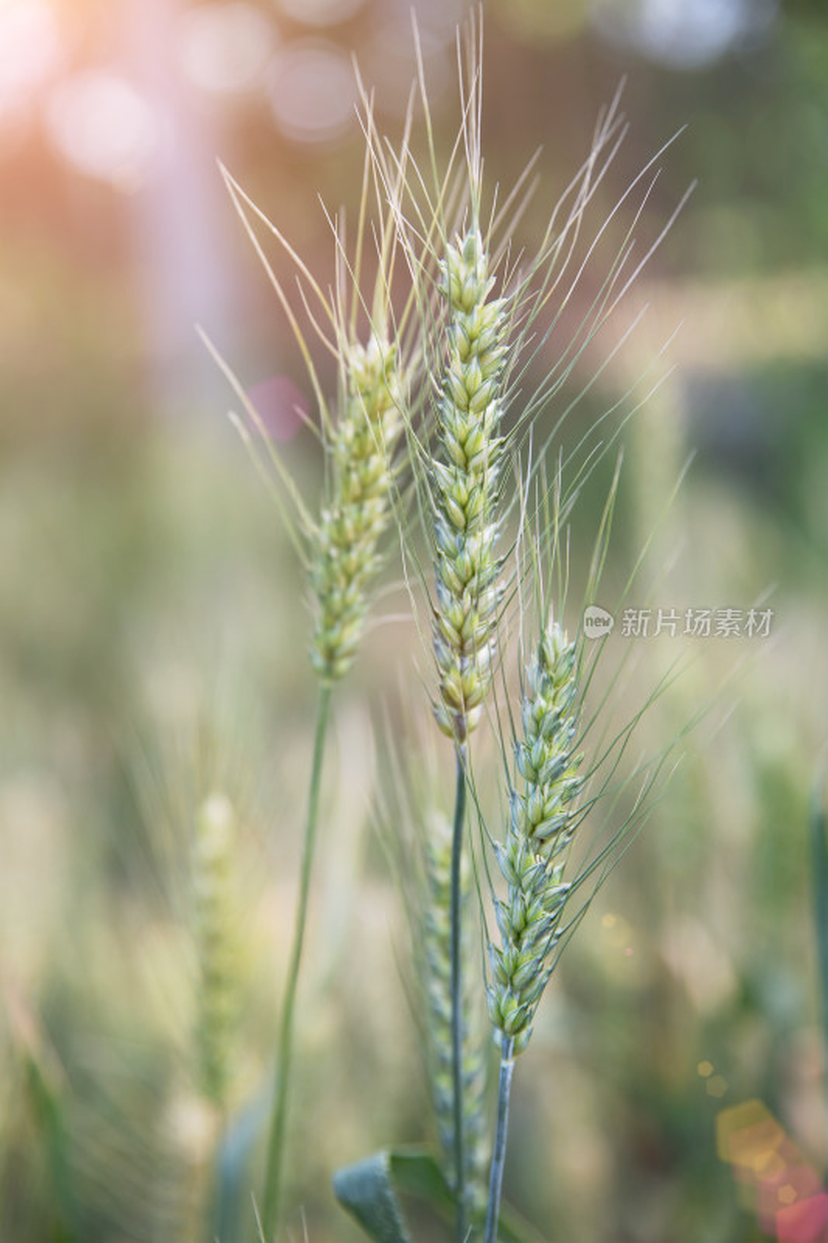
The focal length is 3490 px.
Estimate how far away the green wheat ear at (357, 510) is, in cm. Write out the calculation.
Edges: (383, 339), (322, 681)
Physical size: about 6.3 cm
Size in pixels = sqrt((383 - 322)^2 + (681 - 339)^2) = 347 px
Depth = focal length * physical size / size in pixels = 3490 * 6.3 / 347 = 63.4 cm
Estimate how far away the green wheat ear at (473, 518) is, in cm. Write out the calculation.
Edges: (476, 231), (460, 746)
Physical size: about 8.8 cm
Size in pixels = sqrt((476 - 460)^2 + (746 - 231)^2) = 515 px
Depth = focal length * physical size / size in pixels = 3490 * 8.8 / 515 = 59.6 cm
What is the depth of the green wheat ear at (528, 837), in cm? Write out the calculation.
Edges: (561, 626), (512, 1054)
Physical size: about 7.3 cm
Size in pixels = sqrt((561 - 512)^2 + (1054 - 626)^2) = 431 px
Depth = focal length * physical size / size in pixels = 3490 * 7.3 / 431 = 59.1 cm
